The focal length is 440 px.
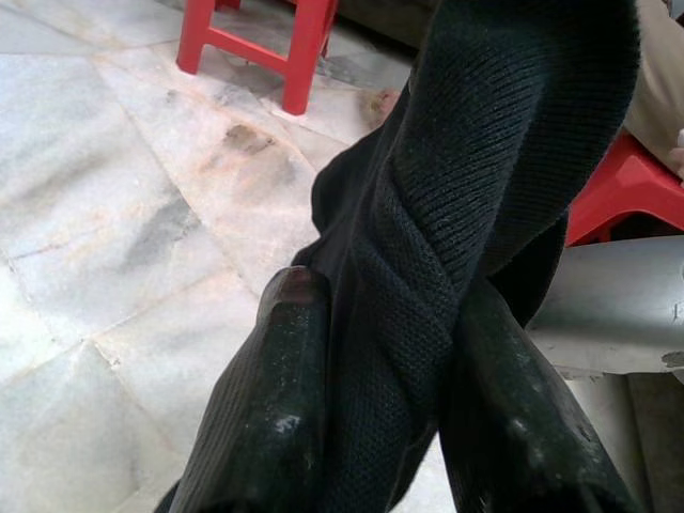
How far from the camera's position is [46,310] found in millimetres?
701

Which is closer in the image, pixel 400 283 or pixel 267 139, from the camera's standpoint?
pixel 400 283

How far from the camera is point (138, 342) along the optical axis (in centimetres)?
72.7

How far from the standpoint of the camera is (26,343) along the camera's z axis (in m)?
0.668

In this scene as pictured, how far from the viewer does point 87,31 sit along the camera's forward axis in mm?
1011

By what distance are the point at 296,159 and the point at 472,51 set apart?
1037 millimetres

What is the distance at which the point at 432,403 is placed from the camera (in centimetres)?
6.3

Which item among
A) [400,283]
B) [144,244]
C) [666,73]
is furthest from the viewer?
[144,244]

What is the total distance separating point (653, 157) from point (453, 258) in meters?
0.899

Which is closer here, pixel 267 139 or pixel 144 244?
pixel 144 244

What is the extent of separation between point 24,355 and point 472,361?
0.799 metres

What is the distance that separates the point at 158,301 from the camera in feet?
2.534

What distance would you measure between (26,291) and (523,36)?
2.787ft

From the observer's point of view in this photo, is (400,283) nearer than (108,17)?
Yes

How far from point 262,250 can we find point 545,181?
0.859m

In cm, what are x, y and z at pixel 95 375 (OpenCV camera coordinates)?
(-39.8, 18.5, 68.0)

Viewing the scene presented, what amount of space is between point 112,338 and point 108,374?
0.197 ft

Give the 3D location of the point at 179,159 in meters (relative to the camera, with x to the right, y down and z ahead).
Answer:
(-0.365, -0.213, 0.934)

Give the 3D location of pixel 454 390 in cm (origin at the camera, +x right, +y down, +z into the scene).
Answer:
(1.6, 2.0, 6.4)

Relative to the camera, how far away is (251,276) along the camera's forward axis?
0.867 meters

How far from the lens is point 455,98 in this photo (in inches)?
2.51

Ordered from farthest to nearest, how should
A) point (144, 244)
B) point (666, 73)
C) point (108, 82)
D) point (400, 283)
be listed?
1. point (108, 82)
2. point (144, 244)
3. point (666, 73)
4. point (400, 283)

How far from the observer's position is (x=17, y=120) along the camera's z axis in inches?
33.30
